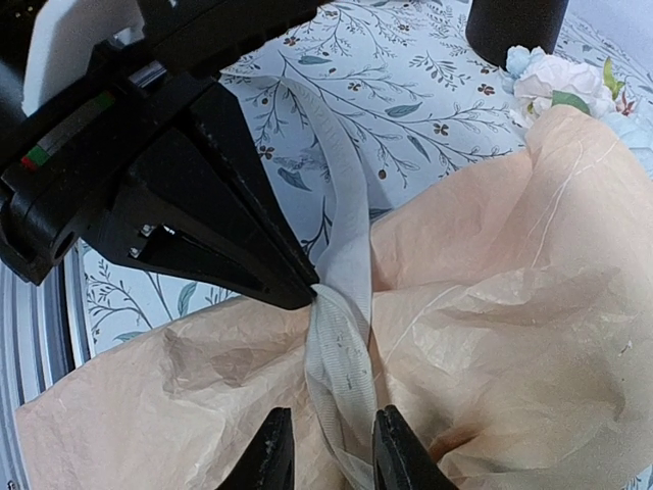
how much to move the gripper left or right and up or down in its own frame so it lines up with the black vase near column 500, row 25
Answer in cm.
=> 16.1 cm right; 16.3 cm up
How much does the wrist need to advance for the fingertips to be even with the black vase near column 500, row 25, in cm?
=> 25.2 cm
